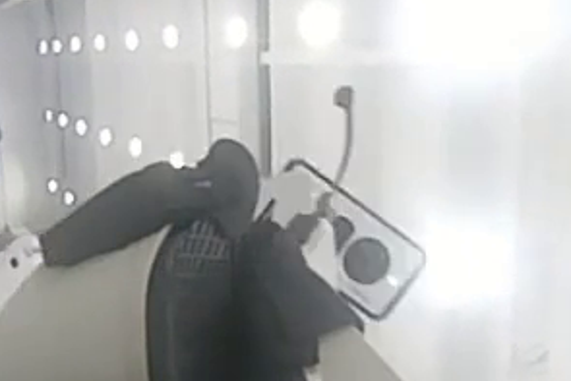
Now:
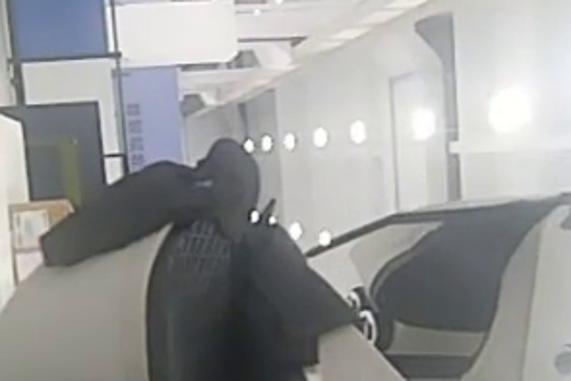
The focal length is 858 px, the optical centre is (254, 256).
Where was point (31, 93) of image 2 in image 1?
out of view
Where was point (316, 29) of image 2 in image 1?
out of view
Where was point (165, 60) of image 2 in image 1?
out of view
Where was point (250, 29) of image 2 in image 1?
out of view
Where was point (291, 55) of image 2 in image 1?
out of view
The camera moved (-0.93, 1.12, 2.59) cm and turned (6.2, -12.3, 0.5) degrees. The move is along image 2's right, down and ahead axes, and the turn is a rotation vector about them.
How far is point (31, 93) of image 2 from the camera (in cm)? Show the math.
Match in image 1: out of view, so can't triangulate
Estimated depth ≈ 653.4 cm
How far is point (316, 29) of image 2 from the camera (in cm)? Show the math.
Match in image 1: out of view, so can't triangulate
Estimated depth ≈ 740.1 cm
